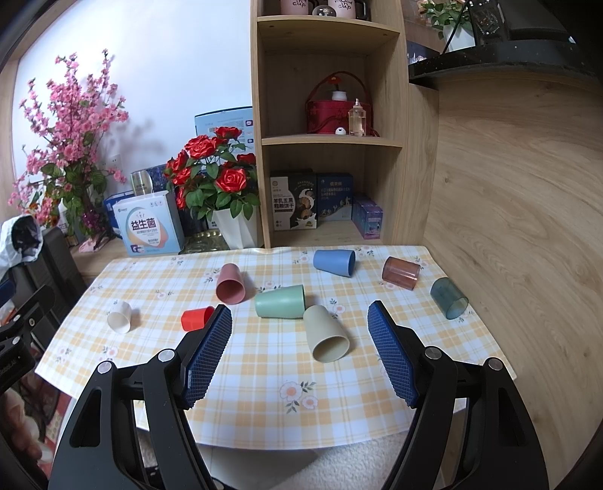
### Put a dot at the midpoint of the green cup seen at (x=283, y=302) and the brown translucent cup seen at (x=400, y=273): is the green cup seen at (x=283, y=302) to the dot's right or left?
left

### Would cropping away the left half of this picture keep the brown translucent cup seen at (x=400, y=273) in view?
yes

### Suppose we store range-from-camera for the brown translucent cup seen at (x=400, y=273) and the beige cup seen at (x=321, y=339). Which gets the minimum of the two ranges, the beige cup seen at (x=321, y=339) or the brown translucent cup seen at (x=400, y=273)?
the beige cup

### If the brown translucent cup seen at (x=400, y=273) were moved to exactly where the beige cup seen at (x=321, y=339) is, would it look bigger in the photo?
yes

